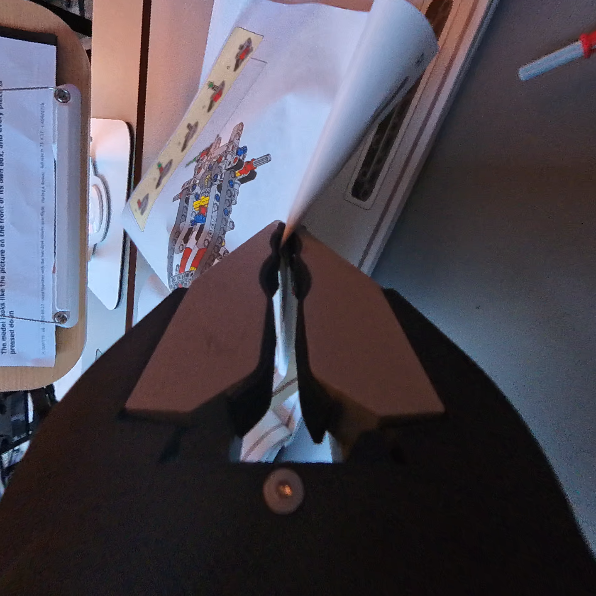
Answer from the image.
The nearer to the camera, of the point at (6, 149) and the point at (467, 25), is the point at (467, 25).
The camera sees the point at (501, 43) at a depth of 11.9 cm.
Measured from the camera, the point at (162, 272) is 20.1 cm away.
The offset in depth of the point at (69, 316) relative to the point at (465, 326) is 15.4 cm.
